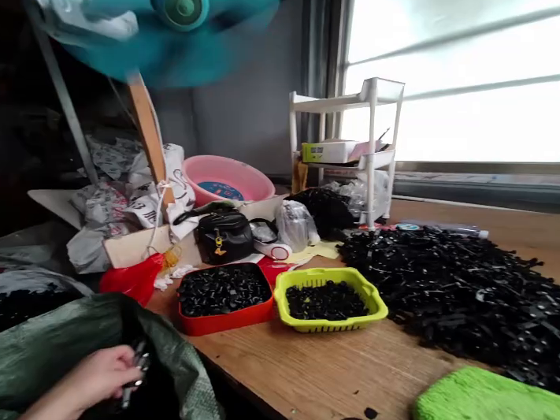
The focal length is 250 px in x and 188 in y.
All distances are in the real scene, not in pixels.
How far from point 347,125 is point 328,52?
12.57 inches

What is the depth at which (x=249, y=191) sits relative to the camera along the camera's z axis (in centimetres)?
100.8

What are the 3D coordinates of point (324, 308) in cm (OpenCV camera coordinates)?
(8.5, 24.8, 45.9)

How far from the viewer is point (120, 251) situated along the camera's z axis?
1.738ft

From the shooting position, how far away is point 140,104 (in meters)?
0.512

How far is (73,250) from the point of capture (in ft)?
2.053

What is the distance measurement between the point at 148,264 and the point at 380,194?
72.0cm

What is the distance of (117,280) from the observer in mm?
512

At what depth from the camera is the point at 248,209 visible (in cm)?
75.2

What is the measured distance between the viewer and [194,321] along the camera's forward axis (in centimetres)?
38.8

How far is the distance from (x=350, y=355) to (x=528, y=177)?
2.596 ft

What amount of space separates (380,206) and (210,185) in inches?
26.34

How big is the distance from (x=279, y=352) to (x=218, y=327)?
4.44 inches

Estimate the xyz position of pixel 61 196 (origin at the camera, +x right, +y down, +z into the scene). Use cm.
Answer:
(-69.5, -5.6, 77.6)

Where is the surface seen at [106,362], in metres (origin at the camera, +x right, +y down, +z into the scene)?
(-0.231, 0.271, 0.311)

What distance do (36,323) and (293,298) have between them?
1.476 feet

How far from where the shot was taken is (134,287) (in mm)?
518

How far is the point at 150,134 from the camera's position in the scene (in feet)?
1.740
